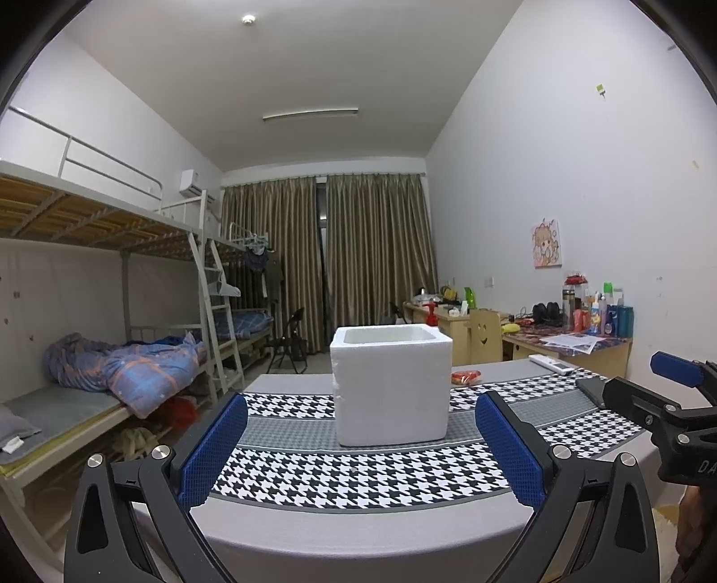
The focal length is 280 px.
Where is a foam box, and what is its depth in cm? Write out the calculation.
Position in the image: (392, 373)
Edge pixels: (333, 387), (450, 381)
Span in pixels = √((450 − 333)² + (387 − 381)²) = 117 px
Physical span ≈ 16.5 cm
Distance from the camera = focal length × physical span / span in pixels = 280 × 16.5 / 117 = 39.5 cm
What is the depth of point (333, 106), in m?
2.56
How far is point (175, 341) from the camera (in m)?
1.72
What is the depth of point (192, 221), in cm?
312.7
